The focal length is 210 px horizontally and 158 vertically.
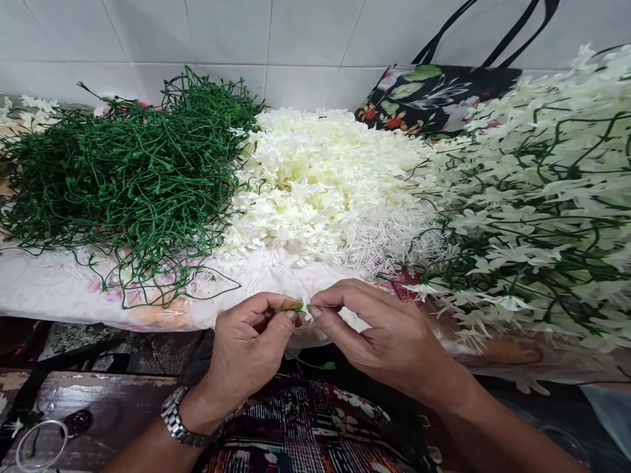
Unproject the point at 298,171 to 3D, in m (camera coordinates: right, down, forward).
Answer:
(-0.026, -0.121, 0.302)

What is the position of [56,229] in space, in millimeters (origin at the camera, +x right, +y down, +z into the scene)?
(-346, -13, 186)

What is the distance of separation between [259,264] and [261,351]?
135 mm

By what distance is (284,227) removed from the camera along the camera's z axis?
26.1cm

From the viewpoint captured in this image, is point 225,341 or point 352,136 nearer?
point 225,341

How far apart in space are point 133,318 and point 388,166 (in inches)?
17.64

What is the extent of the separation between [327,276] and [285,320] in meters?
0.114

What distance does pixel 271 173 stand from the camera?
11.10 inches

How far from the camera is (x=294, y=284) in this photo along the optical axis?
0.253 meters

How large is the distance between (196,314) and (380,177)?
1.192ft

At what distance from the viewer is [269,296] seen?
176 millimetres

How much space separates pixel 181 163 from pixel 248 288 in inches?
8.37

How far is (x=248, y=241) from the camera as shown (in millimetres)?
255

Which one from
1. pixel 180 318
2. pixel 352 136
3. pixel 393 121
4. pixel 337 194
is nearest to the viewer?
pixel 180 318

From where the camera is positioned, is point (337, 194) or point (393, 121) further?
point (393, 121)

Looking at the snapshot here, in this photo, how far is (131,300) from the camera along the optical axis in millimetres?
182

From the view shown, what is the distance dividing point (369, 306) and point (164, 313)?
7.86 inches

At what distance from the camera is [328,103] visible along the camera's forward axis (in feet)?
1.808

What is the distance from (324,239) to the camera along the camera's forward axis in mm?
277

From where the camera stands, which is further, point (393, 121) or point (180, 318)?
point (393, 121)

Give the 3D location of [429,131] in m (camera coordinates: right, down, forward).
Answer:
(0.208, -0.275, 0.514)

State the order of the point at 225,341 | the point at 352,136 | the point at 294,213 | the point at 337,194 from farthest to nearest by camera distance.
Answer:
the point at 352,136 → the point at 337,194 → the point at 294,213 → the point at 225,341

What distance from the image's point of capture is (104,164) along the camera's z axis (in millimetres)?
185
